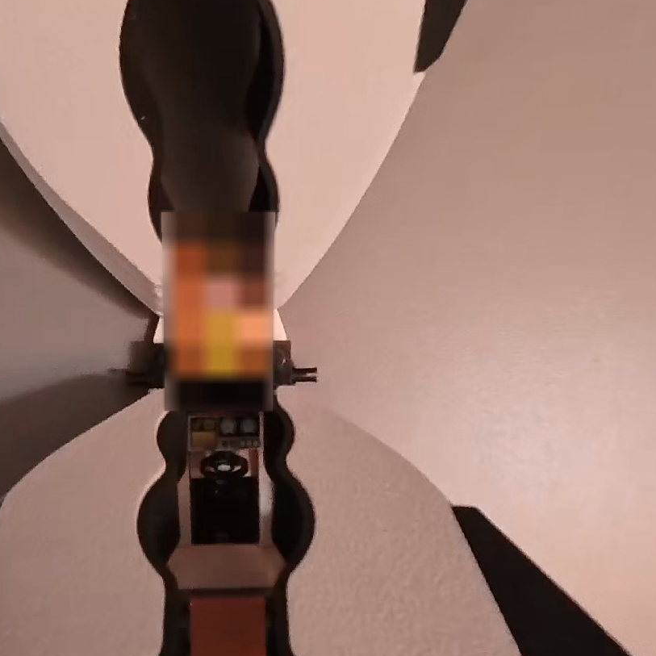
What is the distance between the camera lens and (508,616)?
7.7cm

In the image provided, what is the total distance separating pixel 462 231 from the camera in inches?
6.70

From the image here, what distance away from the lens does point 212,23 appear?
0.163 metres

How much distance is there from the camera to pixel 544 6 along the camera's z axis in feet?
0.581

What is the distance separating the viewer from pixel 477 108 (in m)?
0.173

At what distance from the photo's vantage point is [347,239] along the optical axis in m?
0.165

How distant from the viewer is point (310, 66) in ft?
0.360
